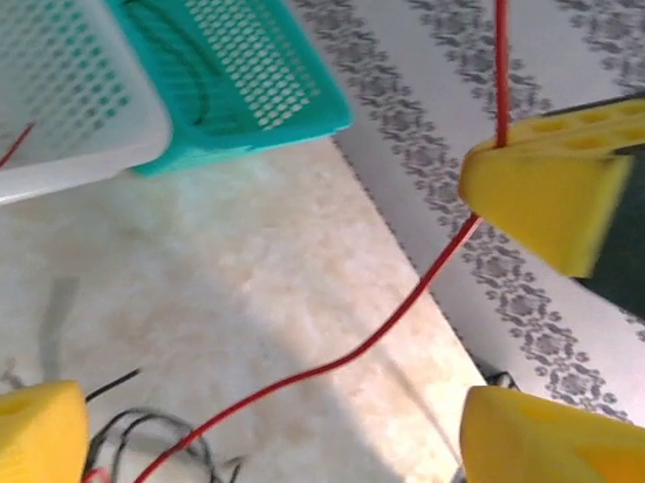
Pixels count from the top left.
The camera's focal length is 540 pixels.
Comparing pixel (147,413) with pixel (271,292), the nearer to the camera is pixel (147,413).
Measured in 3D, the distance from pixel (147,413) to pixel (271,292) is 177 millimeters.
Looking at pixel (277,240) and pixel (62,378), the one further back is pixel (277,240).
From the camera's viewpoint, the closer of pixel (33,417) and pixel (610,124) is pixel (33,417).
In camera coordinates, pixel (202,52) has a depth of 602 millimeters.
